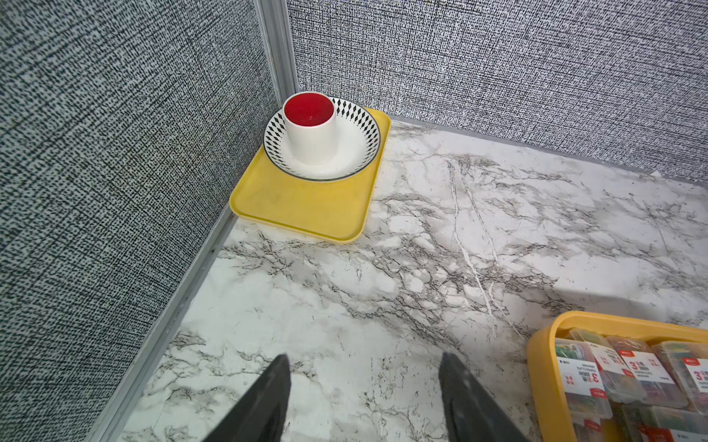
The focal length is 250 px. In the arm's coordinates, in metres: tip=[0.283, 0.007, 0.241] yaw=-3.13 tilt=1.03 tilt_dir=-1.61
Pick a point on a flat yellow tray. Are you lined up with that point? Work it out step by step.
Flat yellow tray: pixel (306, 207)
Going straight down, the gripper lands at: (344, 381)
Gap right in the picture ≈ -0.069 m
Gap up in the picture ≈ 0.226 m
Picture right, in the arm's axes = (cos(yaw), sin(yaw)) = (cos(-3.13), sin(-3.13)) = (-1.000, -0.012)
Picture up, in the arm's axes = (-sin(yaw), cos(yaw)) = (0.012, -1.000)
Move = gap right × picture right + gap up × picture up = -0.069 × (-1.000, -0.012) + 0.226 × (0.012, -1.000) = (0.072, -0.225) m
Goal = tip + move = (0.283, 0.007) + (0.072, -0.225) = (0.355, -0.218) m
Length of the move = √(0.072² + (-0.225)²) = 0.236 m
Lined up (within 0.02 m)? 0.236 ≥ 0.02, so no
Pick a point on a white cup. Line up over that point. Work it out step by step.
White cup: pixel (309, 129)
Going straight down, the gripper lands at: (344, 381)
Gap right in the picture ≈ -0.065 m
Gap up in the picture ≈ 0.301 m
Picture right, in the arm's axes = (cos(yaw), sin(yaw)) = (cos(-3.13), sin(-3.13)) = (-1.000, -0.012)
Picture up, in the arm's axes = (-sin(yaw), cos(yaw)) = (0.012, -1.000)
Move = gap right × picture right + gap up × picture up = -0.065 × (-1.000, -0.012) + 0.301 × (0.012, -1.000) = (0.069, -0.300) m
Goal = tip + move = (0.283, 0.007) + (0.069, -0.300) = (0.352, -0.293) m
Length of the move = √(0.069² + (-0.300)²) = 0.308 m
Lined up before moving (within 0.02 m)? 0.308 ≥ 0.02, so no
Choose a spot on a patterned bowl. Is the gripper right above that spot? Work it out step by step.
Patterned bowl: pixel (356, 153)
Going straight down, the gripper lands at: (344, 381)
Gap right in the picture ≈ 0.010 m
Gap up in the picture ≈ 0.334 m
Picture right, in the arm's axes = (cos(yaw), sin(yaw)) = (cos(-3.13), sin(-3.13)) = (-1.000, -0.012)
Picture up, in the arm's axes = (-sin(yaw), cos(yaw)) = (0.012, -1.000)
Move = gap right × picture right + gap up × picture up = 0.010 × (-1.000, -0.012) + 0.334 × (0.012, -1.000) = (-0.006, -0.334) m
Goal = tip + move = (0.283, 0.007) + (-0.006, -0.334) = (0.277, -0.327) m
Length of the move = √((-0.006)² + (-0.334)²) = 0.334 m
Lined up (within 0.02 m)? 0.334 ≥ 0.02, so no
